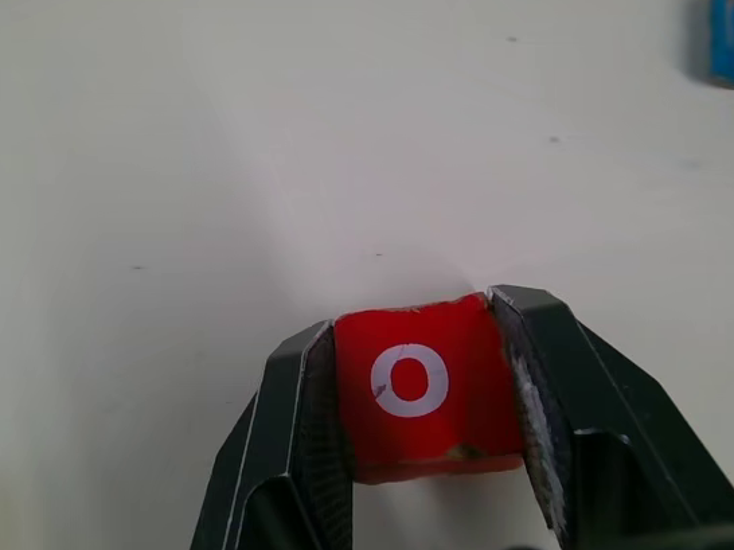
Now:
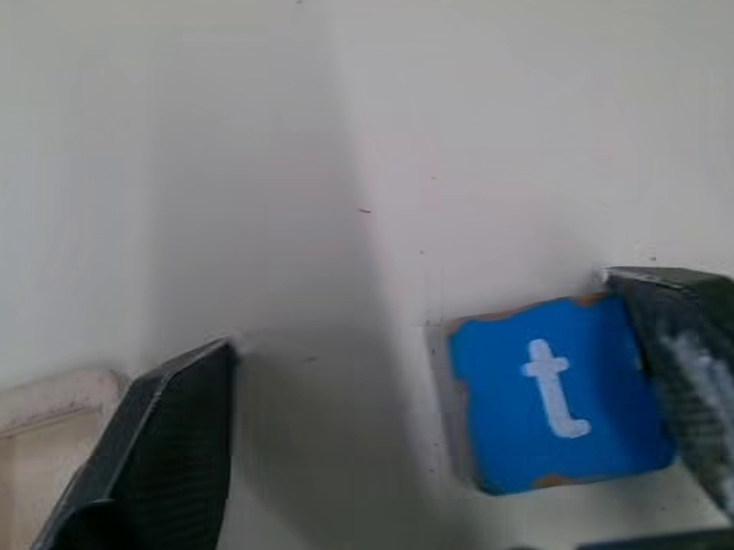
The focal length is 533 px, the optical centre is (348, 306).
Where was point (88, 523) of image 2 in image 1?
on the gripper
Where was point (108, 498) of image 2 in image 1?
on the gripper
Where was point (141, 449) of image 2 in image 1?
on the gripper
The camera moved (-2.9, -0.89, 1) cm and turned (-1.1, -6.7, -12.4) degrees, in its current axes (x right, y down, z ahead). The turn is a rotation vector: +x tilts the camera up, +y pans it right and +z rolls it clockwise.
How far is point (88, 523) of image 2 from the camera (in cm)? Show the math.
Match in image 1: it moves with the camera, so can't triangulate
Depth ~ 6.1 cm
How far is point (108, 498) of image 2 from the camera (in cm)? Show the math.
Match in image 1: it moves with the camera, so can't triangulate
Depth ~ 6.1 cm
